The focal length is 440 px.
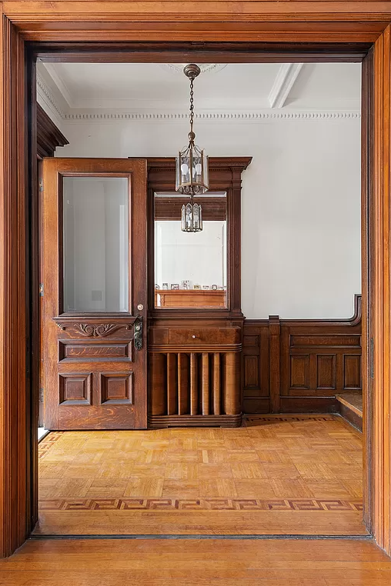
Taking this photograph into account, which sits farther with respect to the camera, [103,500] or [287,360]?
[287,360]

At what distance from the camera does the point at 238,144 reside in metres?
4.01

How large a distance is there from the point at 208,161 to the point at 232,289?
3.74ft

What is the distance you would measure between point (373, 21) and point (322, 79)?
6.28 ft

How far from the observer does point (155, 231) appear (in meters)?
3.96

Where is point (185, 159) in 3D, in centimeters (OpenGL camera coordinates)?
(-7, 98, -328)

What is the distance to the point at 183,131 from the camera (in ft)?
13.1

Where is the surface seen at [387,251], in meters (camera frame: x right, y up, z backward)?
(0.78, 0.17, -1.81)

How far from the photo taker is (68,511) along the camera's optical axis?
83.2 inches

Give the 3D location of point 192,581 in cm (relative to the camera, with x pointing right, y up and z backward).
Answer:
(-1, -102, -157)

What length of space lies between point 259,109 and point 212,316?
6.20 feet

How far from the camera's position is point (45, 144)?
3.67 meters

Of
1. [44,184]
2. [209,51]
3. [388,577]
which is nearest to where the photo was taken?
[388,577]

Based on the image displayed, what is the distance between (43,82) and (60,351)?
208 cm

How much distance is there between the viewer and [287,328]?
397cm

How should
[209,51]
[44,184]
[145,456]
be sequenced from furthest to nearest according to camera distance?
[44,184], [145,456], [209,51]

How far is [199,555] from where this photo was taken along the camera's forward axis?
172 cm

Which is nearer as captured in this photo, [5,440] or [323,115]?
[5,440]

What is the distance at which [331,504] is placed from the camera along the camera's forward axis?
218 cm

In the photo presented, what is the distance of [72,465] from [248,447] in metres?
1.17

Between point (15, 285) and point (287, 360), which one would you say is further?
point (287, 360)

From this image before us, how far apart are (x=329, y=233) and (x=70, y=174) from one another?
2.28 metres

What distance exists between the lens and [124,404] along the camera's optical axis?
3.52m
